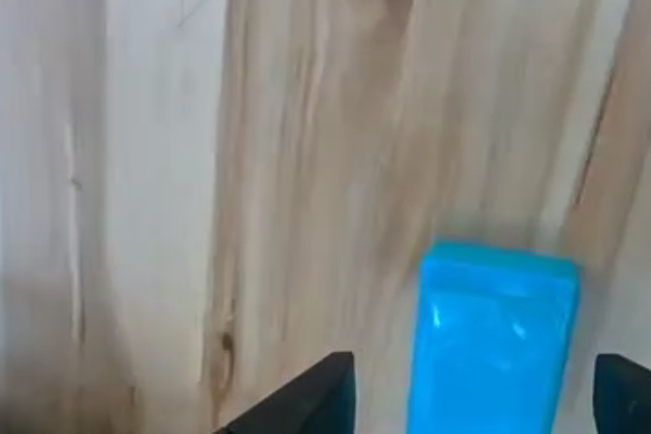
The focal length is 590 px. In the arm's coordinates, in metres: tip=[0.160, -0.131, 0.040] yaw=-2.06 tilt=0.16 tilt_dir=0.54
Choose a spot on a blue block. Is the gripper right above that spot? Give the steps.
Blue block: pixel (496, 294)
Where the gripper would land: (476, 325)
Offset right in the image: about 0.005 m
Offset up in the image: about 0.008 m
Image right, in the arm's axes = (cos(yaw), sin(yaw)) = (cos(-2.06), sin(-2.06)) = (-0.470, -0.883)
Image up, in the arm's axes = (-sin(yaw), cos(yaw)) = (0.883, -0.470)
Move = offset right * image right + offset up * image up = 0.005 * (-0.470, -0.883) + 0.008 * (0.883, -0.470) = (0.005, -0.008) m
Target = tip + move = (0.160, -0.131) + (0.005, -0.008) = (0.165, -0.139) m
Length of the move = sqrt(0.005^2 + (-0.008)^2) = 0.009 m
Lined up (within 0.02 m)? 0.009 < 0.02, so yes
